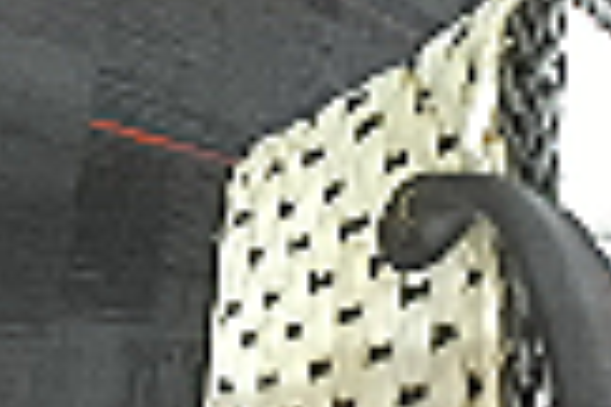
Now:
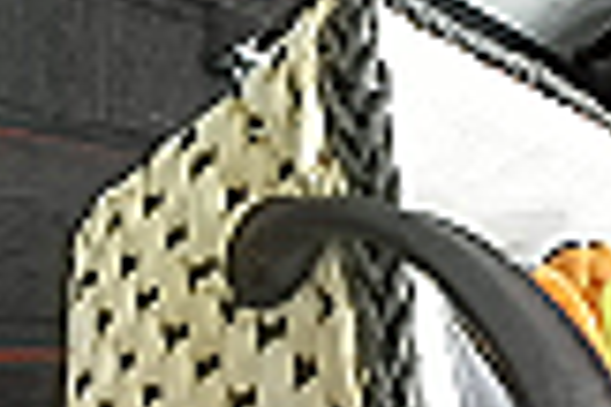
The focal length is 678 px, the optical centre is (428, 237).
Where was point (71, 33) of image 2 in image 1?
out of view
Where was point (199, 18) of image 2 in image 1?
out of view
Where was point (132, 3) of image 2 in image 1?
out of view
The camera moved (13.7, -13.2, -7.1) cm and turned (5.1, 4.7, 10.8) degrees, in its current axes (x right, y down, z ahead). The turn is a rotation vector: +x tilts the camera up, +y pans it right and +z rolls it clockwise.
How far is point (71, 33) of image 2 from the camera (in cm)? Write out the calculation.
Match in image 1: out of view, so can't triangulate
Estimated depth ≈ 111.2 cm
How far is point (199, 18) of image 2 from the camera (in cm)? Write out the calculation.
Match in image 1: out of view, so can't triangulate
Estimated depth ≈ 132.3 cm
